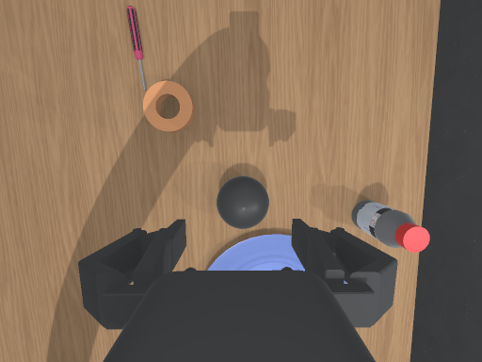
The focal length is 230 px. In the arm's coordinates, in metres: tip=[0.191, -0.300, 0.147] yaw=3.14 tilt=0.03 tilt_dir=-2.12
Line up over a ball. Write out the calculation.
Ball: pixel (242, 202)
Going straight down, the gripper lands at: (237, 197)
Error right in the image: about 0.006 m
Error up in the image: about -0.006 m
Image right, in the arm's axes = (cos(yaw), sin(yaw)) = (cos(3.14), sin(3.14)) = (-1.000, 0.002)
Image up, in the arm's axes = (-sin(yaw), cos(yaw)) = (-0.002, -1.000)
Move = error right * image right + error up * image up = 0.006 * (-1.000, 0.002) + (-0.006) * (-0.002, -1.000) = (-0.006, 0.006) m
Goal = tip + move = (0.191, -0.300) + (-0.006, 0.006) = (0.185, -0.294) m
Length of the move = sqrt((-0.006)^2 + 0.006^2) = 0.008 m
Lined up before the move (within 0.02 m)? 0.008 < 0.02, so yes
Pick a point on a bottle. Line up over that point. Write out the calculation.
Bottle: pixel (390, 226)
Going straight down, the gripper lands at: (237, 197)
Error right in the image: about 0.181 m
Error up in the image: about -0.035 m
Image right, in the arm's axes = (cos(yaw), sin(yaw)) = (cos(3.14), sin(3.14)) = (-1.000, 0.002)
Image up, in the arm's axes = (-sin(yaw), cos(yaw)) = (-0.002, -1.000)
Move = error right * image right + error up * image up = 0.181 * (-1.000, 0.002) + (-0.035) * (-0.002, -1.000) = (-0.181, 0.035) m
Goal = tip + move = (0.191, -0.300) + (-0.181, 0.035) = (0.010, -0.265) m
Length of the move = sqrt((-0.181)^2 + 0.035^2) = 0.184 m
Lined up before the move (within 0.02 m)? 0.184 >= 0.02, so no
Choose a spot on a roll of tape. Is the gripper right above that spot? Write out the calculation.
Roll of tape: pixel (156, 101)
Going straight down, the gripper lands at: (237, 197)
Error right in the image: about -0.106 m
Error up in the image: about 0.119 m
Image right, in the arm's axes = (cos(yaw), sin(yaw)) = (cos(3.14), sin(3.14)) = (-1.000, 0.002)
Image up, in the arm's axes = (-sin(yaw), cos(yaw)) = (-0.002, -1.000)
Move = error right * image right + error up * image up = -0.106 * (-1.000, 0.002) + 0.119 * (-0.002, -1.000) = (0.106, -0.119) m
Goal = tip + move = (0.191, -0.300) + (0.106, -0.119) = (0.297, -0.419) m
Length of the move = sqrt(0.106^2 + (-0.119)^2) = 0.159 m
Lined up (within 0.02 m)? 0.159 >= 0.02, so no
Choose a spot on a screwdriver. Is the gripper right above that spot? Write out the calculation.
Screwdriver: pixel (136, 38)
Going straight down, the gripper lands at: (237, 197)
Error right in the image: about -0.131 m
Error up in the image: about 0.200 m
Image right, in the arm's axes = (cos(yaw), sin(yaw)) = (cos(3.14), sin(3.14)) = (-1.000, 0.002)
Image up, in the arm's axes = (-sin(yaw), cos(yaw)) = (-0.002, -1.000)
Move = error right * image right + error up * image up = -0.131 * (-1.000, 0.002) + 0.200 * (-0.002, -1.000) = (0.131, -0.200) m
Goal = tip + move = (0.191, -0.300) + (0.131, -0.200) = (0.322, -0.500) m
Length of the move = sqrt(0.131^2 + (-0.200)^2) = 0.239 m
Lined up (within 0.02 m)? 0.239 >= 0.02, so no
